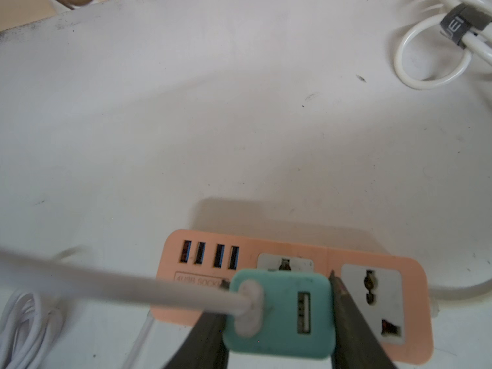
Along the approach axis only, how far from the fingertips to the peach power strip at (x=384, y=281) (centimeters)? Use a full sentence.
The gripper's remaining advance to be level with the peach power strip at (x=384, y=281) is 2.5cm.

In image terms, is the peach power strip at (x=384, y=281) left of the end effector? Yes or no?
No.

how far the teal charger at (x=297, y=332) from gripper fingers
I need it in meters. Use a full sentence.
The gap from the gripper tips to the teal charger at (x=297, y=332) is around 0.023m.

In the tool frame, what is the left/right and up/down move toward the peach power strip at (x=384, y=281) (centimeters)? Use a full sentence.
Aligning the claw with the peach power strip at (x=384, y=281) in the gripper frame takes 6.3cm to the right and 2.4cm down.

